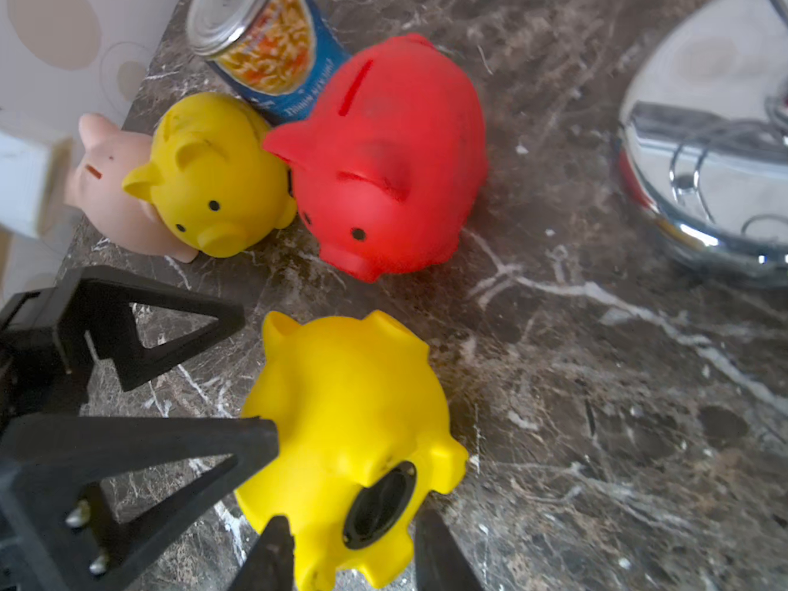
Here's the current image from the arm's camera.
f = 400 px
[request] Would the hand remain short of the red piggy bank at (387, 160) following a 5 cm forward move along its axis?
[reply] Yes.
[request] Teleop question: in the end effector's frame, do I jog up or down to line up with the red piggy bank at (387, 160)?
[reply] Up.
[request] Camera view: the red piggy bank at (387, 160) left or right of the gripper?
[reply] Right.
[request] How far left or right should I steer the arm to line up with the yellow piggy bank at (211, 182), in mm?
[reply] 98 mm left.
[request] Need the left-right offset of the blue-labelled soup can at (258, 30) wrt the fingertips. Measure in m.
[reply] 0.062 m left.
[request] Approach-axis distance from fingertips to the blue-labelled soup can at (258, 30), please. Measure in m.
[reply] 0.235 m.
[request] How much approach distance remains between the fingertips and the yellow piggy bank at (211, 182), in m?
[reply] 0.214 m.
